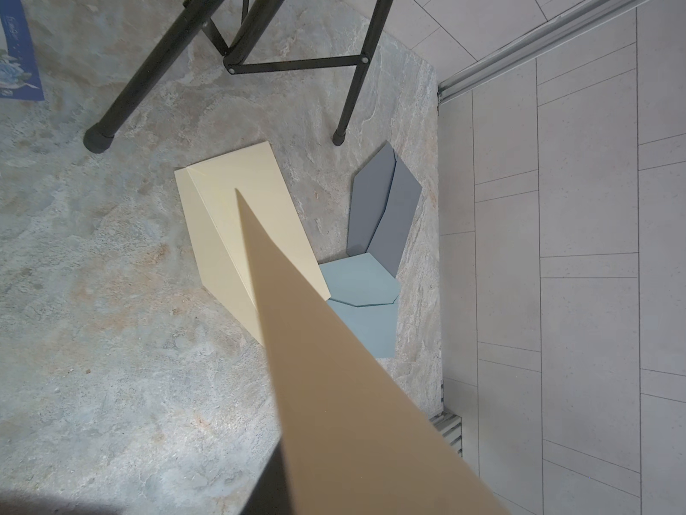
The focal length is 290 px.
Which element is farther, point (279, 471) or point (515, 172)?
point (515, 172)

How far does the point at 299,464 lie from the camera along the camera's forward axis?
0.069 metres

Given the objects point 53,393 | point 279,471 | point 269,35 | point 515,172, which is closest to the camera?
point 279,471

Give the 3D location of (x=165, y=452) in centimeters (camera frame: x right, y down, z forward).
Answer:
(-18.8, 19.2, 28.6)

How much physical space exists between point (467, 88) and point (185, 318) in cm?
70.6

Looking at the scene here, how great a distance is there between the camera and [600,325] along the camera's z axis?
1.688ft

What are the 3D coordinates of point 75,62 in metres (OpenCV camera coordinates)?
(-0.240, -0.164, 0.253)

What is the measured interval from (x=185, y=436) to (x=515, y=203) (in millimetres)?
674

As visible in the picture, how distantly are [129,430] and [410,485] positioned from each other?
0.322m

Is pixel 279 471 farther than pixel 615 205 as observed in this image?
No

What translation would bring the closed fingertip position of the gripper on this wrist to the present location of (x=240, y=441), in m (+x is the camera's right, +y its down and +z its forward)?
(-0.122, 0.158, 0.247)

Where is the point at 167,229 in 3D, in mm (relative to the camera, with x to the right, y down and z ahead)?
(-186, -27, 297)

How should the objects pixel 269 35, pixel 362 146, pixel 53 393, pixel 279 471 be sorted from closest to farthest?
pixel 279 471 < pixel 53 393 < pixel 269 35 < pixel 362 146

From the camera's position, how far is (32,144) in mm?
233

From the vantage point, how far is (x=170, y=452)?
289 millimetres

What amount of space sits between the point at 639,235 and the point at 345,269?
1.554 feet

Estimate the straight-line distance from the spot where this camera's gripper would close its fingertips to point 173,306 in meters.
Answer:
0.271

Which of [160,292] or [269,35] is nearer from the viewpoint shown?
[160,292]

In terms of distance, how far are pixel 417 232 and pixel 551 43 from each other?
0.391m

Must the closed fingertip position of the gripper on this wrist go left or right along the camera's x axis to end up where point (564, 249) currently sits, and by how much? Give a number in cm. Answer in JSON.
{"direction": "right", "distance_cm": 41.2}

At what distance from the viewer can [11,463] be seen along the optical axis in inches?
8.40

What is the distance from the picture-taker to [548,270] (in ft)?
1.869

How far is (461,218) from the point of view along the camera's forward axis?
2.268 feet

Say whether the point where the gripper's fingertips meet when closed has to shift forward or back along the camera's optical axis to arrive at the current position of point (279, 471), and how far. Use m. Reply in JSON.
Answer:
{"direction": "back", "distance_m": 0.026}

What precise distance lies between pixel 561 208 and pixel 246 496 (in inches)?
26.49

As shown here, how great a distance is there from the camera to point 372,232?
0.505 metres

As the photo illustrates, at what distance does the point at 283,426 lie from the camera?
0.254 ft
